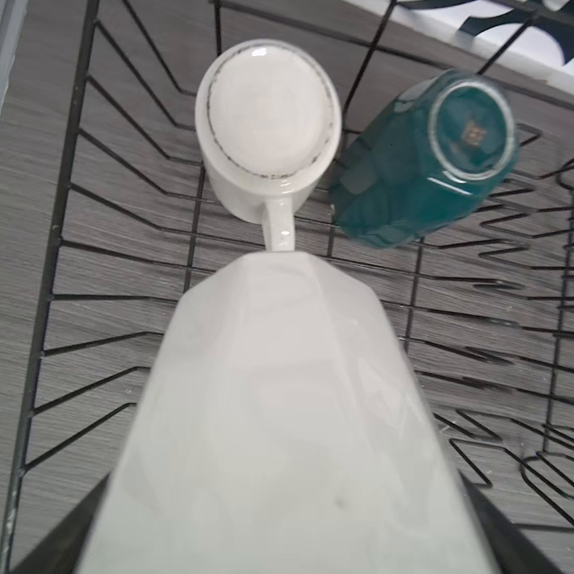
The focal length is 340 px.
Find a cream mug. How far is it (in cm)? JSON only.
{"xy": [265, 117], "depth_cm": 18.3}
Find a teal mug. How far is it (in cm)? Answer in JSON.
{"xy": [424, 157], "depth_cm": 16.8}
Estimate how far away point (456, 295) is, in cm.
30.6
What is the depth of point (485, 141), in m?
0.165
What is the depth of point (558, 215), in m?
0.331
